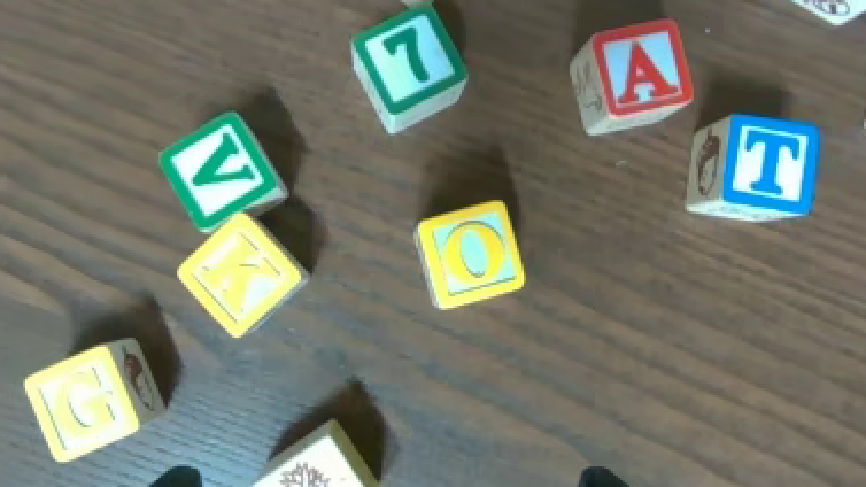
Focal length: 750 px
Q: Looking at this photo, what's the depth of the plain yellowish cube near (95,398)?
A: That's 0.240 m.
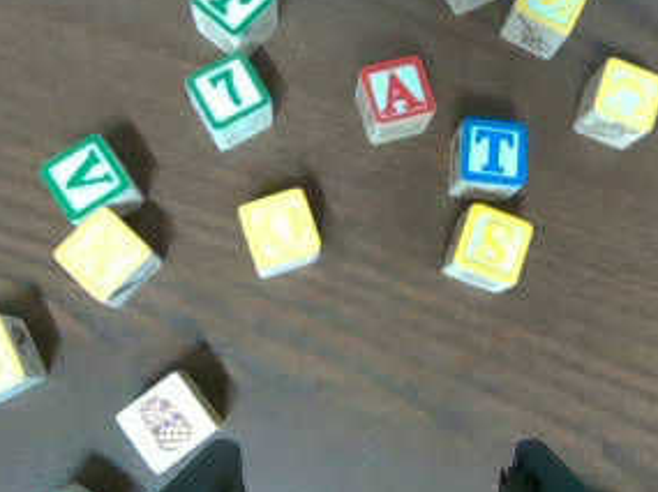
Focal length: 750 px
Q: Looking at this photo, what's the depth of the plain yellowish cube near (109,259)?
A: That's 0.317 m.
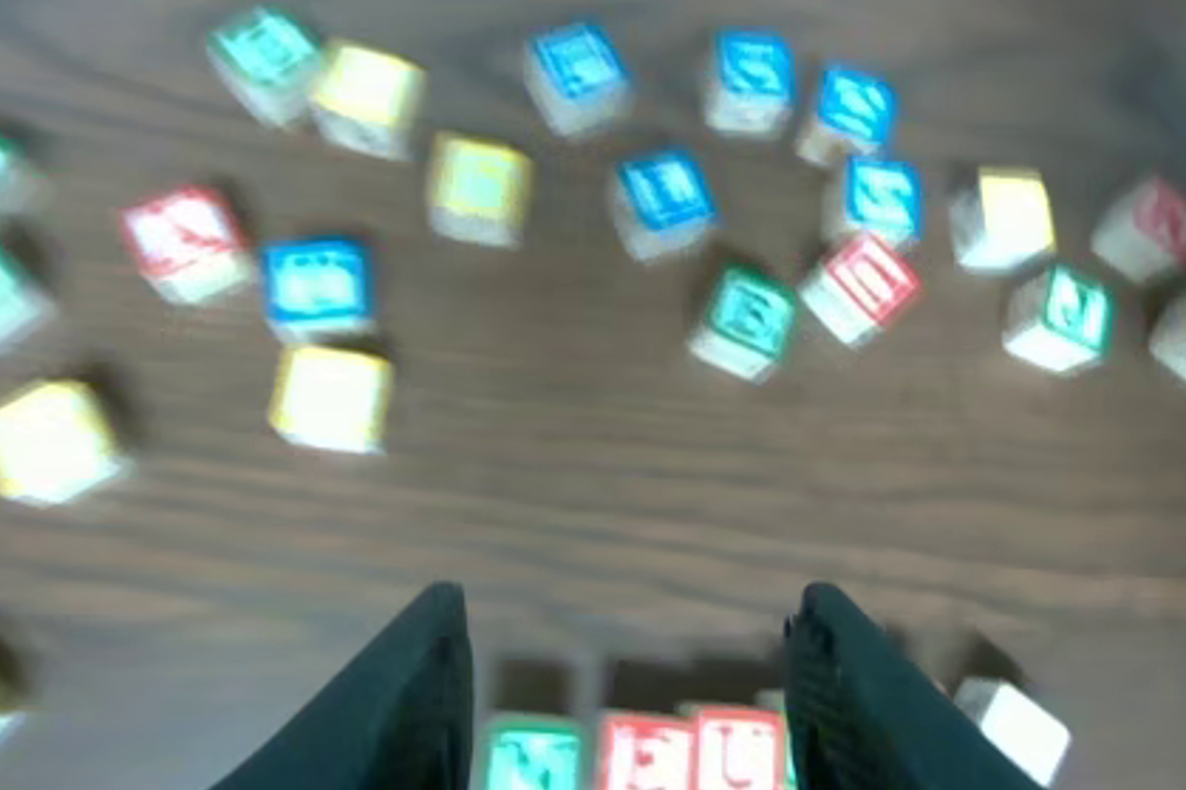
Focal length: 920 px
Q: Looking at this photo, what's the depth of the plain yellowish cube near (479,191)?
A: That's 0.360 m.
